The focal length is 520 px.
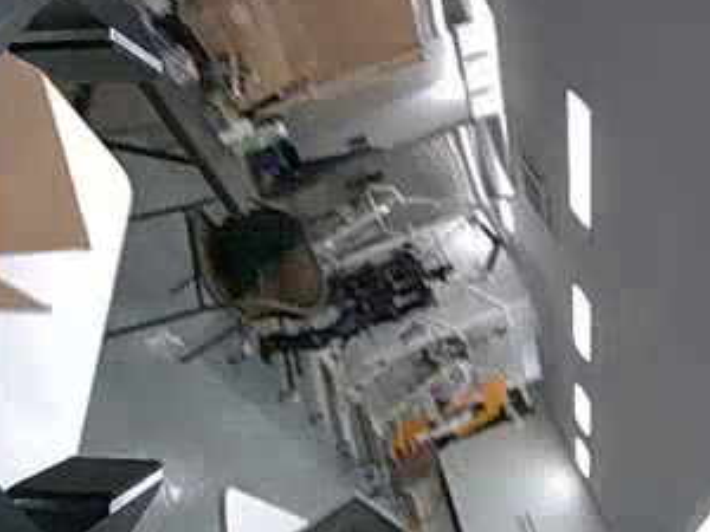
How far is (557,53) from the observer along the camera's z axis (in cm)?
375.0

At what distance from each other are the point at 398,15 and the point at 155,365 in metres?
2.750

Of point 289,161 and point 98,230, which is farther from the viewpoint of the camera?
point 289,161

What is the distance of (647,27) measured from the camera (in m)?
2.538

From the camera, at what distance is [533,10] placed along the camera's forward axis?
3.890m

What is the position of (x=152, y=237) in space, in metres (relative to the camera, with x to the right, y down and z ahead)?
(-0.997, -0.141, 2.677)

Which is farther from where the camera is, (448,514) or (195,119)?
(448,514)

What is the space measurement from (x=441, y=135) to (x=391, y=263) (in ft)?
6.906

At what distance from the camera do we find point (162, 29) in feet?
4.729

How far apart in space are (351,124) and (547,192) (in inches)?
86.82

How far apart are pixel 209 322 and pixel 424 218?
2.885 meters

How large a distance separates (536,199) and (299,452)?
3724mm

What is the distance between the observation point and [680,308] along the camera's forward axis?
3.238 metres

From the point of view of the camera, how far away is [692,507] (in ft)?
13.967

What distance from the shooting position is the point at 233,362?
9.885 ft

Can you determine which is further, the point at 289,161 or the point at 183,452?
the point at 289,161

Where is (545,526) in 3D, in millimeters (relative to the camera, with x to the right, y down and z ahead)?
(3311, 4538, 8572)

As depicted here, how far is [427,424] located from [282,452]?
12.446ft

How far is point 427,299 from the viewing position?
333.5 cm

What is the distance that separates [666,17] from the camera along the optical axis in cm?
235.2

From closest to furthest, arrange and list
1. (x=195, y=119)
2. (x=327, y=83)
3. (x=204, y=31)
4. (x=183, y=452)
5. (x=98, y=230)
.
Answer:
(x=98, y=230) < (x=195, y=119) < (x=204, y=31) < (x=183, y=452) < (x=327, y=83)

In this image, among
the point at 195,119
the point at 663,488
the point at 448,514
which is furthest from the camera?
the point at 448,514

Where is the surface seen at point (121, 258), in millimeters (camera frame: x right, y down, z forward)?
(-1007, -30, 2358)
